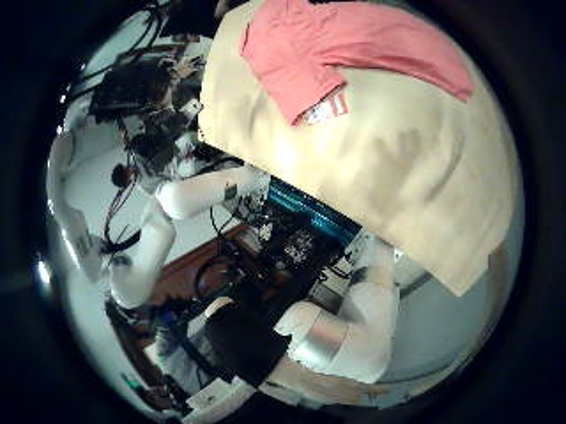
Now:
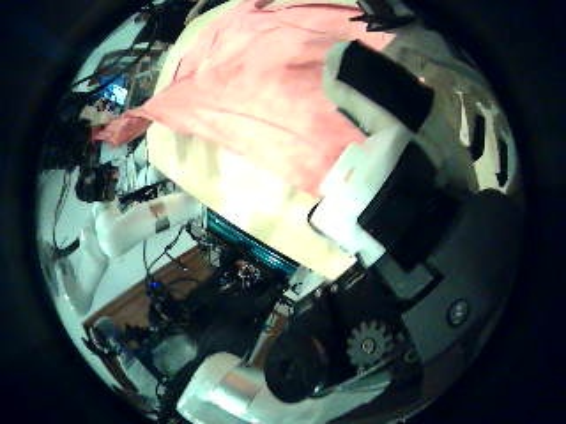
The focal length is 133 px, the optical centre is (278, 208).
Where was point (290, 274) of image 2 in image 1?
[347, 243]
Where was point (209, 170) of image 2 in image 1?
[282, 144]
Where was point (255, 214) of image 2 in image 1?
[327, 182]
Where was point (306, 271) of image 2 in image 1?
[363, 237]
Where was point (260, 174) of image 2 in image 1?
[337, 146]
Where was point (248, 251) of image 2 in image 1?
[307, 222]
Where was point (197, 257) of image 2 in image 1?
[235, 236]
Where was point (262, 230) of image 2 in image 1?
[332, 196]
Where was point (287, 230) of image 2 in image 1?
[356, 196]
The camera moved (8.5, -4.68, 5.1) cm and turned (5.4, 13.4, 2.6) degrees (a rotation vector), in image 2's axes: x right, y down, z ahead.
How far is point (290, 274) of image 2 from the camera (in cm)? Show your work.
Match in image 1: (347, 243)
Lens distortion: too large to triangulate
Estimated depth ≈ 33.6 cm
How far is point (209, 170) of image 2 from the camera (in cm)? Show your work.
Match in image 1: (282, 144)
Lens distortion: too large to triangulate
Estimated depth ≈ 27.9 cm
